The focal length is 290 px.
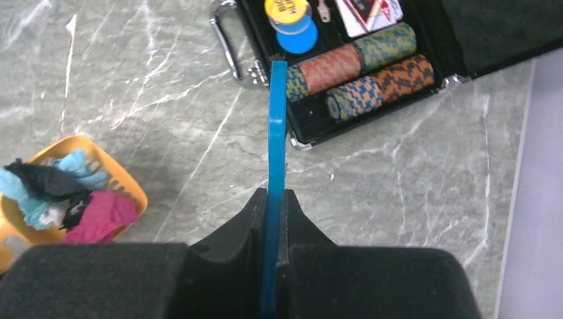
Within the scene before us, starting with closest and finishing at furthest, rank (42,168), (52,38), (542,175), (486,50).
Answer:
(42,168), (486,50), (52,38), (542,175)

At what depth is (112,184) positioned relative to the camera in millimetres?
279

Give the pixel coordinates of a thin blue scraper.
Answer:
[277,132]

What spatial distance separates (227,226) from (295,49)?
303mm

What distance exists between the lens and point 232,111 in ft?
1.187

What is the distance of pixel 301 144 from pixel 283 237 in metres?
0.252

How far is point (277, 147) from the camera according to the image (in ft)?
0.434

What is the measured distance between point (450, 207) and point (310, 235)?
0.379 meters

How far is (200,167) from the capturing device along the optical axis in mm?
360

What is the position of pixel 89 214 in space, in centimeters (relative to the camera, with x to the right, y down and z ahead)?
(-17.4, 5.0, 25.1)

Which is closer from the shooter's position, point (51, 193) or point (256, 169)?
point (51, 193)

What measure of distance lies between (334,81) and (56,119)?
33.5 centimetres

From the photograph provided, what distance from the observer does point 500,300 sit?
1.340 feet

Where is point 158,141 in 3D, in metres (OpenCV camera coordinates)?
(-0.158, -0.021, 0.354)

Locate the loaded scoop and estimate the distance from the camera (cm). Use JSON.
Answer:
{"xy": [126, 183], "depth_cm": 28.2}

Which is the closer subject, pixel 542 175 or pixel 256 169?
pixel 256 169

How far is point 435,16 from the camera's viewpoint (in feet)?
1.120

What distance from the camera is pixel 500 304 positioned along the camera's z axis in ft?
1.341

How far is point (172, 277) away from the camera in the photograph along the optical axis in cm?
3.2
